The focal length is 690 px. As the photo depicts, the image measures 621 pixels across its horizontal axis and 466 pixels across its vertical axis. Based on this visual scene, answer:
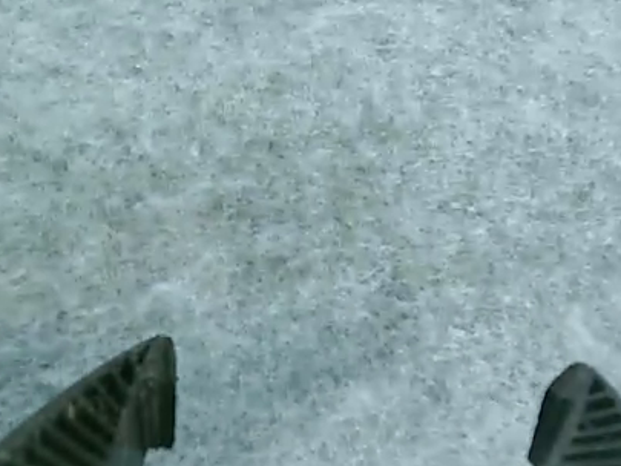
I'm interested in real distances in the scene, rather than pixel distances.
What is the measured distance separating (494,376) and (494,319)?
0.51 inches

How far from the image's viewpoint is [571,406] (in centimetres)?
11.1

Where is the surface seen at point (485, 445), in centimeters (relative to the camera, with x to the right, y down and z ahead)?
(3.8, 4.7, 15.8)

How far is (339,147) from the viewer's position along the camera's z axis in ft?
0.569

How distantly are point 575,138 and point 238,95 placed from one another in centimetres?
8.6

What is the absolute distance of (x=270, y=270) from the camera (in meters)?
0.162

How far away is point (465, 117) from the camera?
181 mm

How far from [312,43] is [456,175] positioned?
0.050 meters

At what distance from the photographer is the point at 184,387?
0.496 feet

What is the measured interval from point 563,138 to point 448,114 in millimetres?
30

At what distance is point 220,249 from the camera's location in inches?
6.36

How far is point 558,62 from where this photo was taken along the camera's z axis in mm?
190

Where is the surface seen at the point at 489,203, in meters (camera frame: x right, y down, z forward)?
(0.043, -0.007, 0.175)

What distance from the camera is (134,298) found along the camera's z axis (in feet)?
0.509

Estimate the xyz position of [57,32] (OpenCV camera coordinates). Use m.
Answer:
(-0.064, -0.051, 0.172)

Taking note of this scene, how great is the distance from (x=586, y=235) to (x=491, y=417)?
2.01 inches

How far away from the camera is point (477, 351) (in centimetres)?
16.3

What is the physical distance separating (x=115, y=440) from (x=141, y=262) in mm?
64
